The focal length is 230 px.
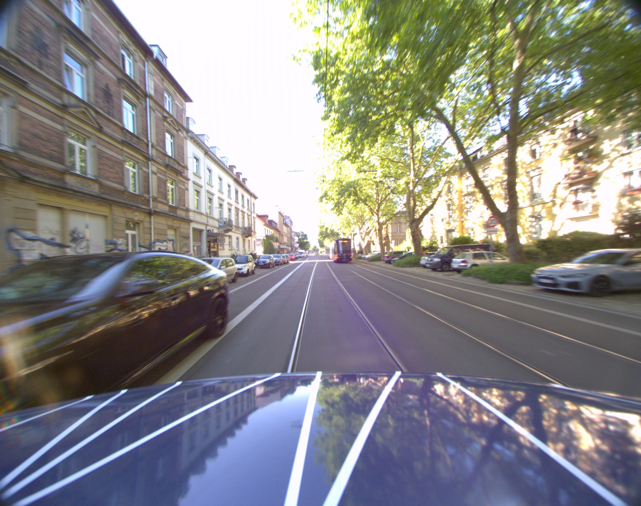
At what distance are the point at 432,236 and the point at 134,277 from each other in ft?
147

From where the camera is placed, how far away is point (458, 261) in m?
15.1

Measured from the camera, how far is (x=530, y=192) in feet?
75.0

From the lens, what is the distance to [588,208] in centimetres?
1746

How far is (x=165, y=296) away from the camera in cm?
315

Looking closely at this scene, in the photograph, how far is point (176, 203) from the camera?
18.5m

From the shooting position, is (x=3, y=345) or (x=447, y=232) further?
(x=447, y=232)

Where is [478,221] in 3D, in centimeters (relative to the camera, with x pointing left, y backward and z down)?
(-2034, -3017, -398)

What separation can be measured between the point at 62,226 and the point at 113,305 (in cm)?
1238

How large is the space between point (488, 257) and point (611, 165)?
441 inches

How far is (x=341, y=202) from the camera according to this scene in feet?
104

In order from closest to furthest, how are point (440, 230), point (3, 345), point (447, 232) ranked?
point (3, 345) → point (447, 232) → point (440, 230)

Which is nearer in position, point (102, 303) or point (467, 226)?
point (102, 303)

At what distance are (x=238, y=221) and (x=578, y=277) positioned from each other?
33979mm

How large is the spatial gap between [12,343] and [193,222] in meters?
21.7

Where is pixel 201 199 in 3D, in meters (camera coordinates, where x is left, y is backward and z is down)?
(11.54, -22.78, -5.19)

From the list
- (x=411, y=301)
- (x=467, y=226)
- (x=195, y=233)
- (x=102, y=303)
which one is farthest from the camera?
(x=467, y=226)

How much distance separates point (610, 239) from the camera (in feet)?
45.4

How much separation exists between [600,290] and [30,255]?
20268 mm

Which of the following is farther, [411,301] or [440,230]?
[440,230]

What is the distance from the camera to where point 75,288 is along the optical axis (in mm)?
2886

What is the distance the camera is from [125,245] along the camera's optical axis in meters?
13.6

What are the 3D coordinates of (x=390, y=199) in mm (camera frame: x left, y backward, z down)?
(-14344, -48156, -10917)
